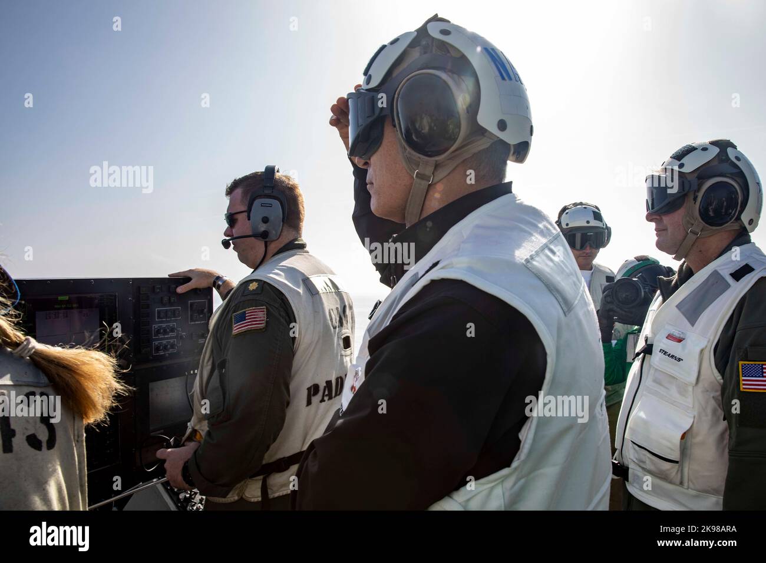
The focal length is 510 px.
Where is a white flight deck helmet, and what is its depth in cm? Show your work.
Location: (439, 102)
Edges: (350, 122), (523, 84)
Apparent span = √((523 - 350)² + (122 - 84)²) = 177 px
Real span ≈ 29.1 cm
Distance from the camera = focal length × real span / apparent span = 510 × 29.1 / 177 = 83.8 cm
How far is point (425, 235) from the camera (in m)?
0.816
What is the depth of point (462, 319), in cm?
59.9
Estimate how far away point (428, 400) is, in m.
0.583
